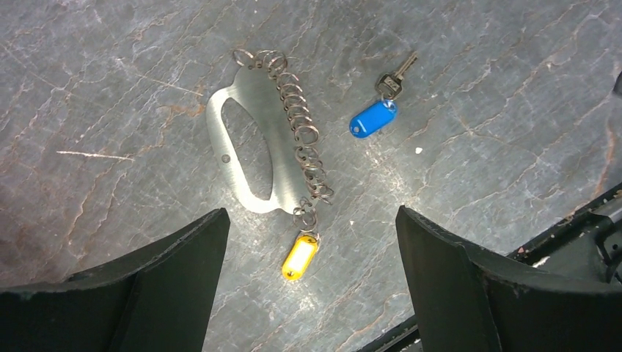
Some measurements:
Is the blue-headed key at (378,114) found on the right side of the jaws from the camera's view? Reply YES or NO.
Answer:
YES
How far ahead along the tool axis is the blue-headed key at (378,114) from the TCP? Give it in metres.
Answer:
0.158
